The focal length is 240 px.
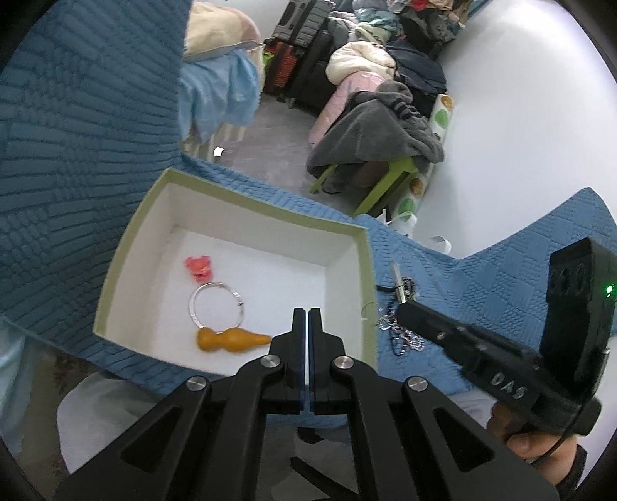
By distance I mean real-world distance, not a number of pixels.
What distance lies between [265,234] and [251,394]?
0.244 metres

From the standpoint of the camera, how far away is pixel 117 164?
18.3 centimetres

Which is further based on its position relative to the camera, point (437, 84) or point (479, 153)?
point (437, 84)

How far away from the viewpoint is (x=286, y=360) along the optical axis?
82 millimetres

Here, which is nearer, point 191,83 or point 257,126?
point 191,83

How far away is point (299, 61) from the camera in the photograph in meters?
1.167

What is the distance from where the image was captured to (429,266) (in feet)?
1.694

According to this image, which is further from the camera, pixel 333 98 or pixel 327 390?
pixel 333 98

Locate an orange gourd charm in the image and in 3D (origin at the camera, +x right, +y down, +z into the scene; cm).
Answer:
[231,339], at (-8.1, 9.4, 24.2)

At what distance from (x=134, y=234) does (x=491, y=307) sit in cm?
68.6

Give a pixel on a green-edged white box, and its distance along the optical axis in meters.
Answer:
[247,200], 0.239 meters

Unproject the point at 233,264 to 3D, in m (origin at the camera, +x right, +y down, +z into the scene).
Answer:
(-0.096, 0.014, 0.309)

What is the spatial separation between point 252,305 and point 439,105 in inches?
46.55

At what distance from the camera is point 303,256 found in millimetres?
339

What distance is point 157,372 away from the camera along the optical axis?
20.1 centimetres

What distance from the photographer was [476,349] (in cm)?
9.1

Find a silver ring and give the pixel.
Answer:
(218, 308)

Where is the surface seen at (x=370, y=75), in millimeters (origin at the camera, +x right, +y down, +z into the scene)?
(297, -810, 821)

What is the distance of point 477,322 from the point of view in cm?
45.7

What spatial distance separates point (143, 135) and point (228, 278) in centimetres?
21.9
